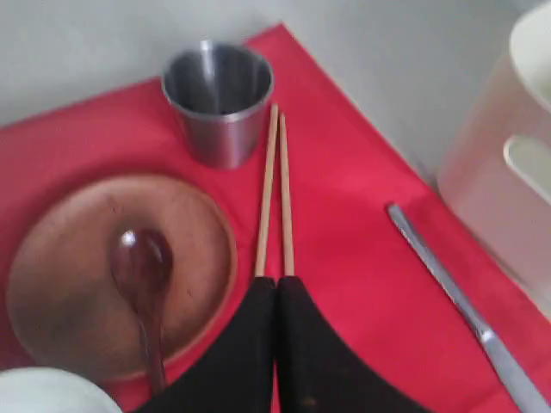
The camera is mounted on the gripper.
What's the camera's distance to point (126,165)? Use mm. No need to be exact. 340 mm
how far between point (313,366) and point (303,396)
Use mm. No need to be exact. 10 mm
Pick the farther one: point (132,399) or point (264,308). point (132,399)
